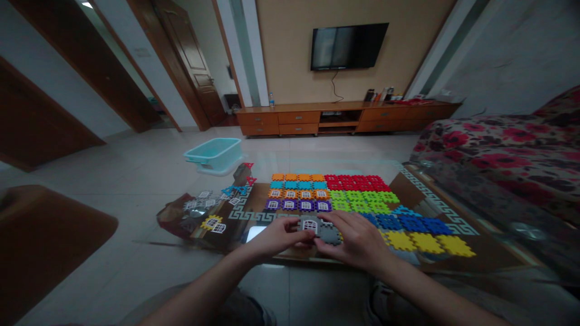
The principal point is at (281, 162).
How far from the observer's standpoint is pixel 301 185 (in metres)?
0.558

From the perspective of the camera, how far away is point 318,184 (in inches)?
21.97

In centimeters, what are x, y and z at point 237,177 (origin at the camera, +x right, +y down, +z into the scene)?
(-25.0, 11.1, 78.9)

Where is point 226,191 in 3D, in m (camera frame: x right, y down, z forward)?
(-0.220, 0.154, 0.550)

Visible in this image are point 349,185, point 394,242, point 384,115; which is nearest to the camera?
point 394,242

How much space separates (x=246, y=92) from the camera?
72.83 inches

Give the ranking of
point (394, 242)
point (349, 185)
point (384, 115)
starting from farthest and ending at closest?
1. point (384, 115)
2. point (349, 185)
3. point (394, 242)

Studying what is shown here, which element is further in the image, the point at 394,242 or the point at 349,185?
the point at 349,185

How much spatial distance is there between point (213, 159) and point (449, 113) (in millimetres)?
2380

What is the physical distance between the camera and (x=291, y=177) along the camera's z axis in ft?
1.991

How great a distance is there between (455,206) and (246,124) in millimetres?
1980

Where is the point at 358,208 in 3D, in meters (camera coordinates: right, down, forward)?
(0.243, 0.196, 0.446)

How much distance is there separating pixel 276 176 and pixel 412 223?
0.478 meters

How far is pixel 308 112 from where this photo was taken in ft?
5.446

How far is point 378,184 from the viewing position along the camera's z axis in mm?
541

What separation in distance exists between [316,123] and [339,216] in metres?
1.691

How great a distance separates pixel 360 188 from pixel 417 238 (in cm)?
21.9

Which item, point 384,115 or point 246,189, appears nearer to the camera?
point 246,189

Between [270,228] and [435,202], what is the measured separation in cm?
56.2

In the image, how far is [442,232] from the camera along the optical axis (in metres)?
0.368

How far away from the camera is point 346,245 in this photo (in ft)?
0.765

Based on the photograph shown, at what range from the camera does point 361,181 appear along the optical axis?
0.561 meters
